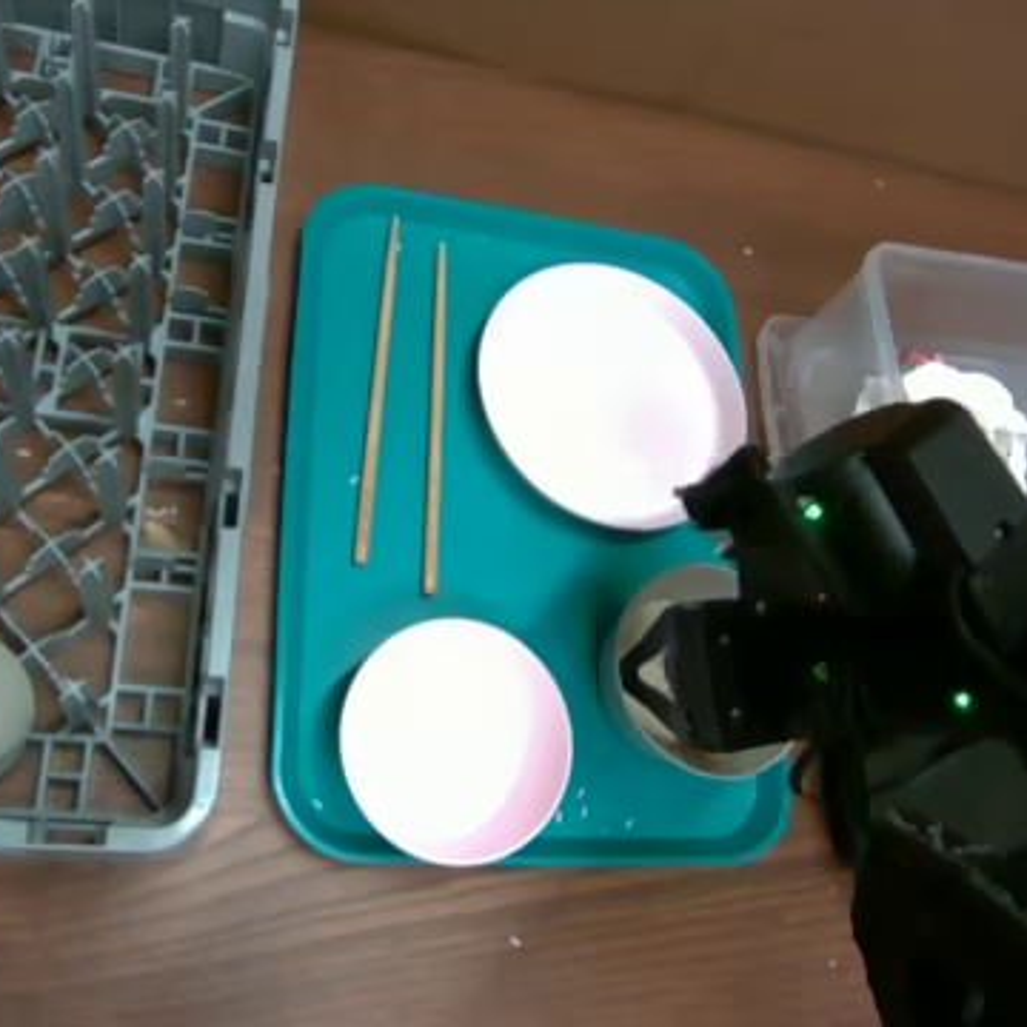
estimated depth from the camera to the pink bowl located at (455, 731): 48 cm
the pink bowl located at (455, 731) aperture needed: 12 cm
